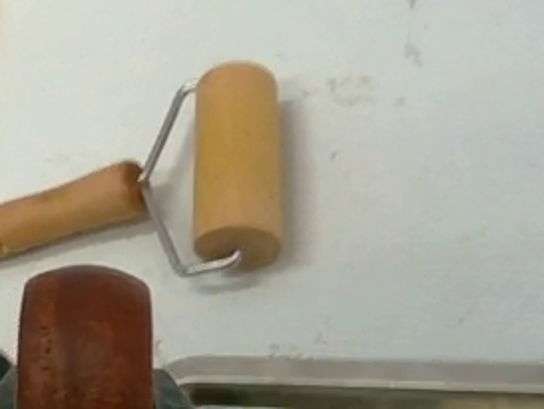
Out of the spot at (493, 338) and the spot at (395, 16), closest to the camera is the spot at (493, 338).
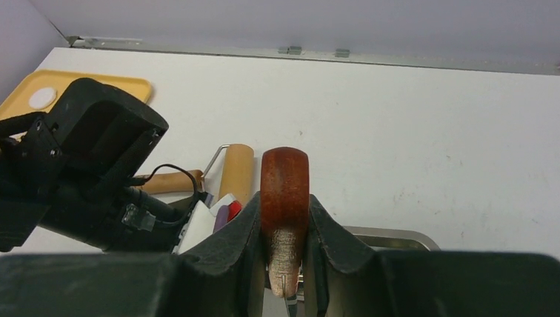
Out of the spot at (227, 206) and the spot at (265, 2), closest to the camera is the spot at (227, 206).
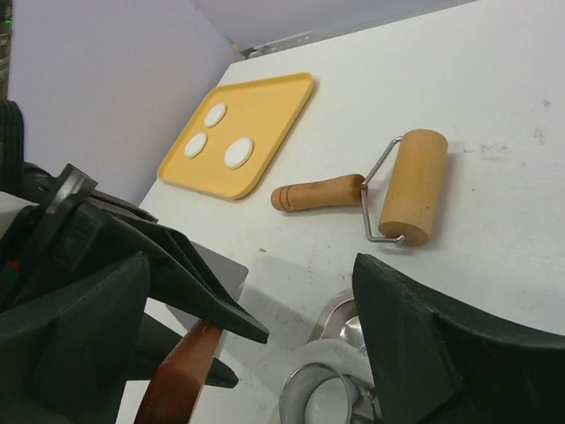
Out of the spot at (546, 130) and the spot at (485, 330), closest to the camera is the spot at (485, 330).
